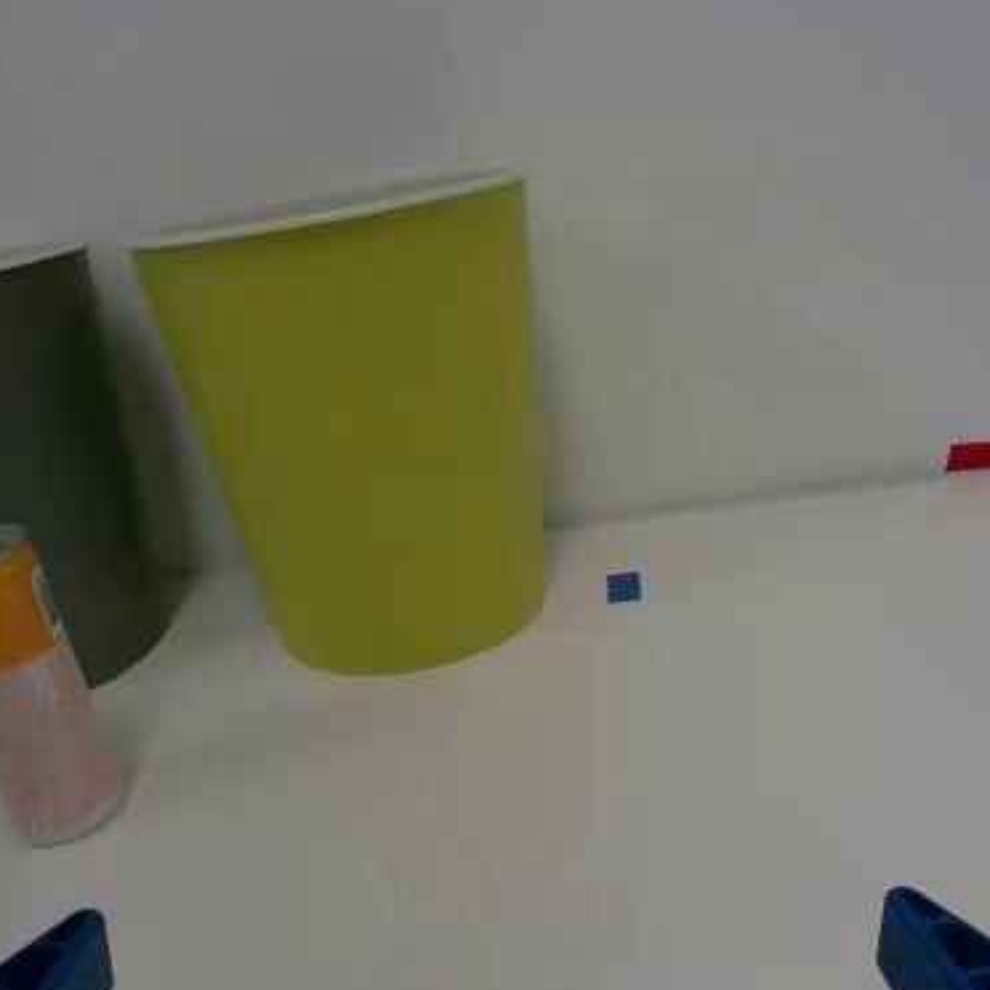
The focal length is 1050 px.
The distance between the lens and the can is 423 millimetres.
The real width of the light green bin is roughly 170 millimetres.
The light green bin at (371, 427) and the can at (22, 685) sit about 187 millimetres from each other.
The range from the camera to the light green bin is 481 millimetres.
